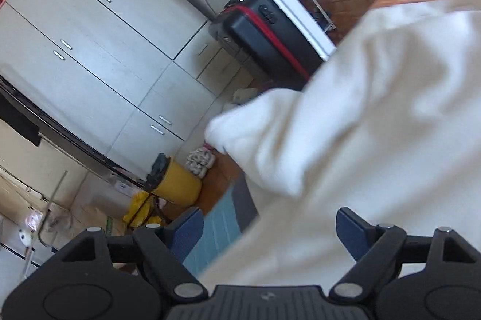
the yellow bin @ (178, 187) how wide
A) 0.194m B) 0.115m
A
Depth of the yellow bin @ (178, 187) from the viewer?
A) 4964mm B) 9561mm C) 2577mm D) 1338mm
D
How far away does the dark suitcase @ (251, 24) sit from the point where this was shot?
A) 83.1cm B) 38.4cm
A
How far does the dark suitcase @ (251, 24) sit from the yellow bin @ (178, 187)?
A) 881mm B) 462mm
A
